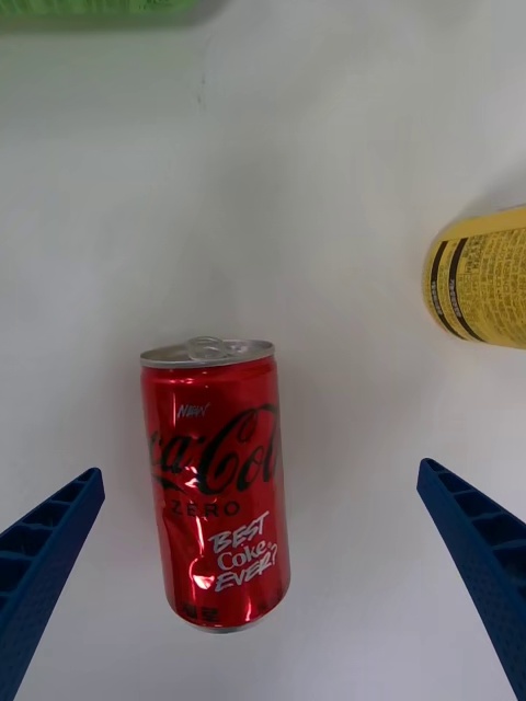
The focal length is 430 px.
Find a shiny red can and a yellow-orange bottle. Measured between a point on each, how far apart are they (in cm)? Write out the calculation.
Shiny red can: at (217, 482), depth ≈ 14.8 cm
Yellow-orange bottle: at (478, 276), depth ≈ 17.7 cm
Gap across the image ≈ 13.0 cm
Depth gap = 17.7 - 14.8 = 2.9 cm
Straight-line distance = √(gap across the image² + depth gap²) = √(13.0² + 2.9²) = 13.3 cm
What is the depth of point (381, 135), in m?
0.202
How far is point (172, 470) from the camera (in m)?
0.151
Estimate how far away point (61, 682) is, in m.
0.194
